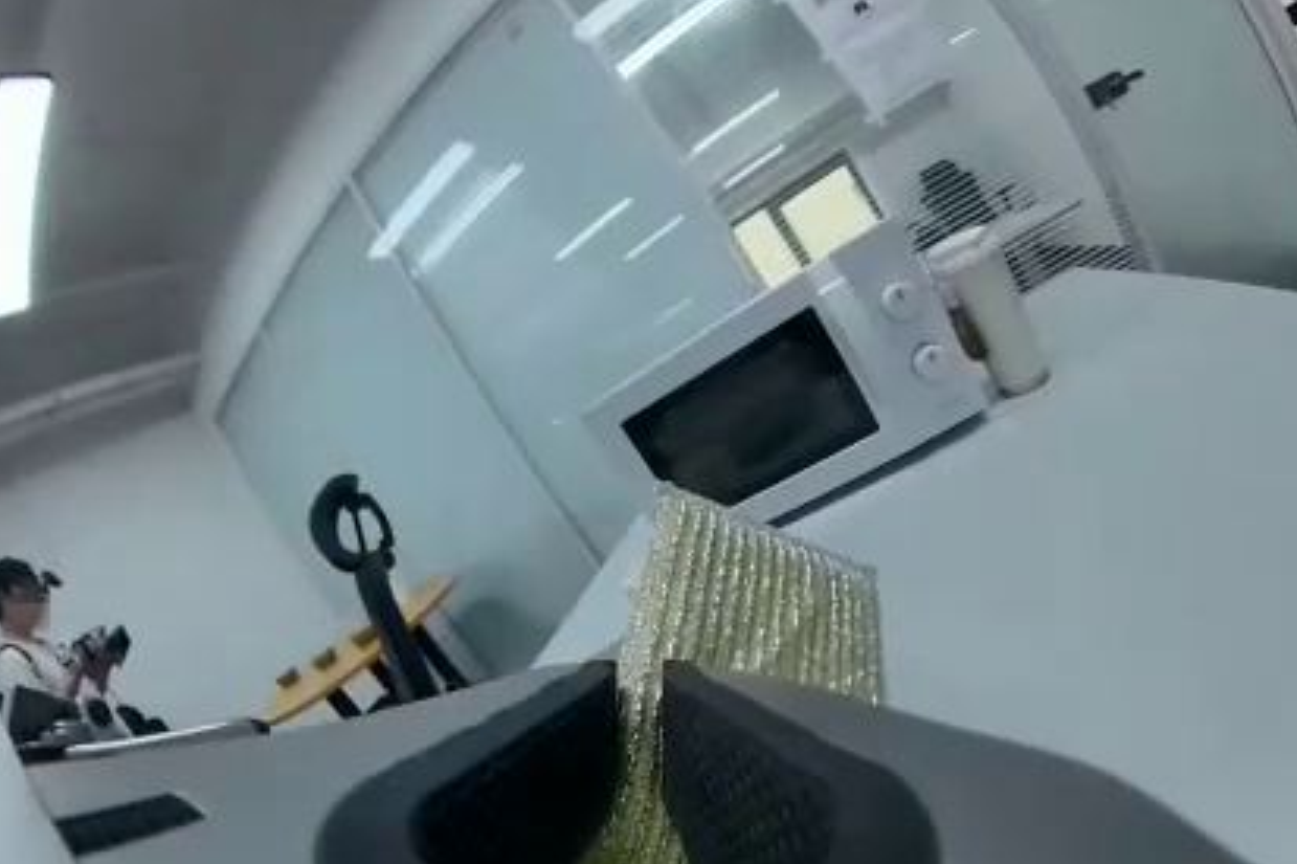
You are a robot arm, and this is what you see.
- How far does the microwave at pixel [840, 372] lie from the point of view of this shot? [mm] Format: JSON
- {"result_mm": 475}
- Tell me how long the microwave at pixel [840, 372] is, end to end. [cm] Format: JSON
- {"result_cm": 38.8}
